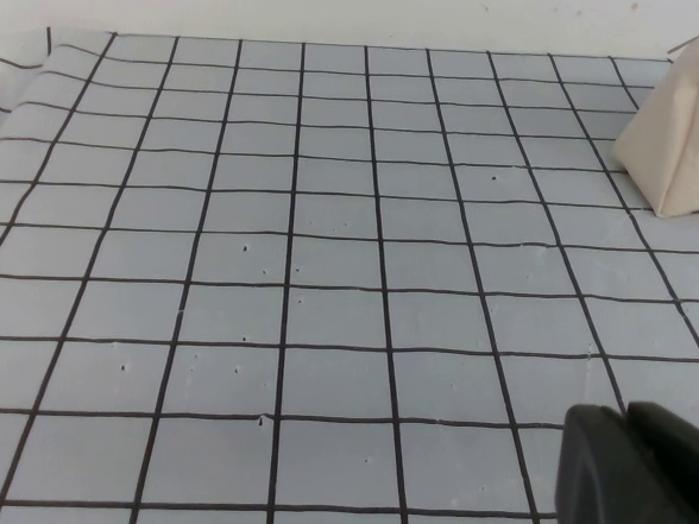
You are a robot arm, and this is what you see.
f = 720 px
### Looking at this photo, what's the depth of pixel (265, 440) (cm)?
~28.7cm.

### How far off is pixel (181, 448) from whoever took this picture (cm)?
~28.2cm.

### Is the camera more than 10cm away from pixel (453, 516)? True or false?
True.

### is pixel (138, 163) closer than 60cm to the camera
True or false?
True.

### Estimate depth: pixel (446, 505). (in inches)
~10.6in.

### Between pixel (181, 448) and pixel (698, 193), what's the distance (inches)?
~12.2in.

